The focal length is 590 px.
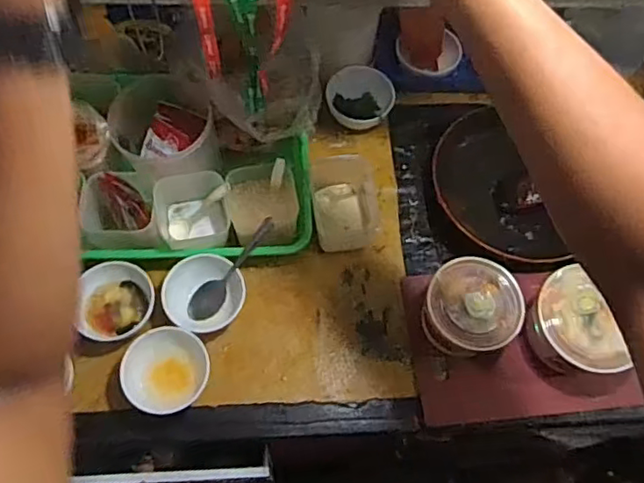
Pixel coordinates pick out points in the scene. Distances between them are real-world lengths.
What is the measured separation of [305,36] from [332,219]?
24.5 centimetres

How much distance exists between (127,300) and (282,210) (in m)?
0.212

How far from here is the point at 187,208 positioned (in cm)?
75.3

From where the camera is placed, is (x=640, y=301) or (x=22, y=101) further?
(x=640, y=301)

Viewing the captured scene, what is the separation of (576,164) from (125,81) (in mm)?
559

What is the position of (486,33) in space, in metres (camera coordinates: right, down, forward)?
(0.103, -0.129, 0.367)

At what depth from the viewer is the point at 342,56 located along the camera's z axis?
0.809 m

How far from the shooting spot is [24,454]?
0.309 metres

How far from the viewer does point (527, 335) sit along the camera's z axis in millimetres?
704

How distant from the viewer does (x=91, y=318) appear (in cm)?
68.3

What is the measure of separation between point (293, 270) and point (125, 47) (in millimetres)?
351

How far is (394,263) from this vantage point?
29.69 inches

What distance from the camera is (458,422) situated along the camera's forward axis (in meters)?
0.681

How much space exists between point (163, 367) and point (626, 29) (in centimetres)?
78.1

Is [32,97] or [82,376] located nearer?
[32,97]

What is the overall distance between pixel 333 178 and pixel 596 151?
1.452ft

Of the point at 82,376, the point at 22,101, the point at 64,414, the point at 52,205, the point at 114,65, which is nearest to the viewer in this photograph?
the point at 22,101

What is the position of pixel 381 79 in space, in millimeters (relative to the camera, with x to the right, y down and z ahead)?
(81, -223, 809)

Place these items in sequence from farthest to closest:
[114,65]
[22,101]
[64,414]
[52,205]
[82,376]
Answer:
1. [114,65]
2. [82,376]
3. [64,414]
4. [52,205]
5. [22,101]

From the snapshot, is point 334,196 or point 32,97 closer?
point 32,97

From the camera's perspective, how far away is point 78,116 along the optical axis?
672 mm

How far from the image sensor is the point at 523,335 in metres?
0.708

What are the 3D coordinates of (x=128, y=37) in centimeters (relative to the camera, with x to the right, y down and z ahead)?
(-24.1, -25.4, 73.3)
